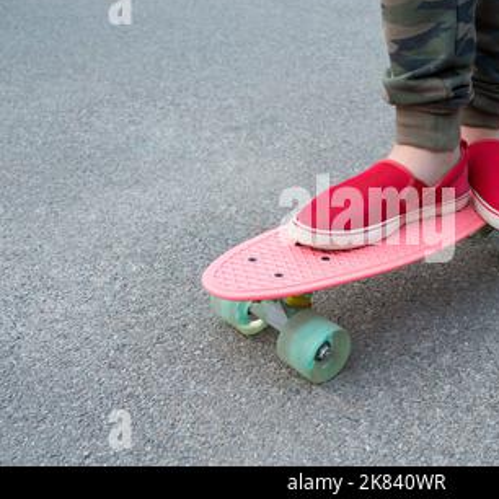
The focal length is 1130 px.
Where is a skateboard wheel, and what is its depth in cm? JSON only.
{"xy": [313, 346], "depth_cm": 131.0}
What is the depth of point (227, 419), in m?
1.283
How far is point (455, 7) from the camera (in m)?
1.334
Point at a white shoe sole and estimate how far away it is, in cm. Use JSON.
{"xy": [369, 230], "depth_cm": 140.6}
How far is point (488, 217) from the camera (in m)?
1.490
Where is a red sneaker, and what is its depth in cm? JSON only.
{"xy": [377, 206], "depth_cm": 141.1}
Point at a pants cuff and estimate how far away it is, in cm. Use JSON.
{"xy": [428, 129], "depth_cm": 141.7}
